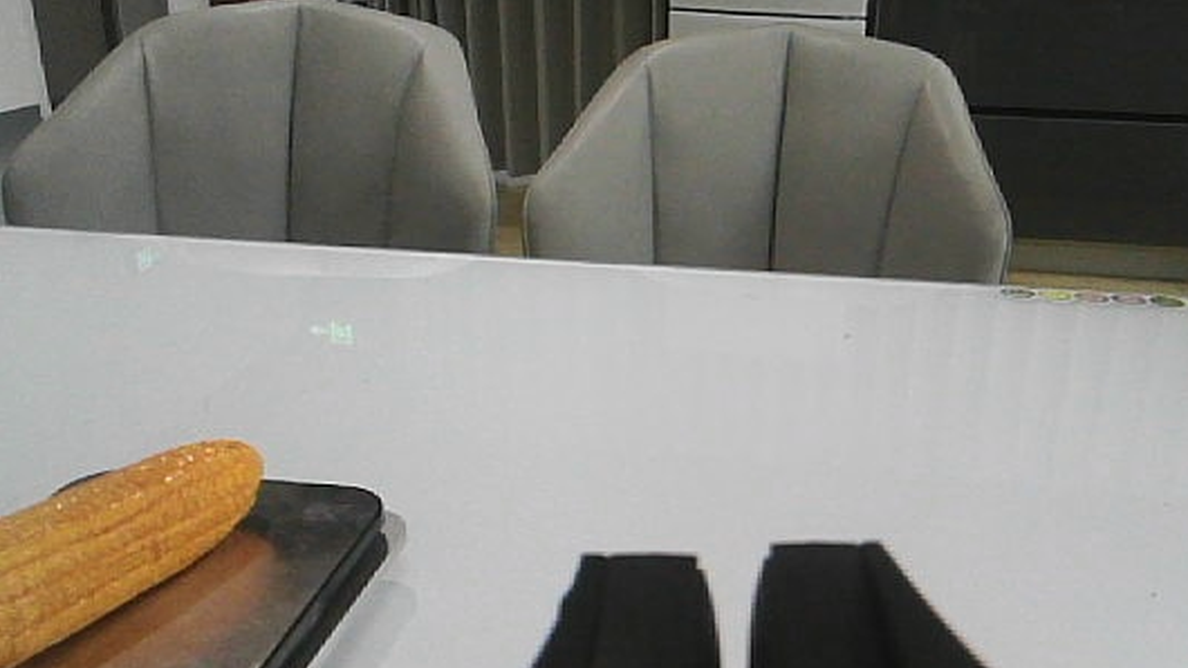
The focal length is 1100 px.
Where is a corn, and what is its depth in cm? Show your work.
Pixel: (99, 543)
Edges: (84, 483), (144, 590)
Size in pixels = sqrt((144 - 84)^2 + (590 - 483)^2) = 123 px
True size: about 4.3 cm
Distance = focal length * true size / size in pixels = 1100 * 4.3 / 123 = 38.5 cm
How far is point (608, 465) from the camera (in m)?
0.578
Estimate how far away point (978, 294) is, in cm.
86.4
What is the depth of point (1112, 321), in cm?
81.5
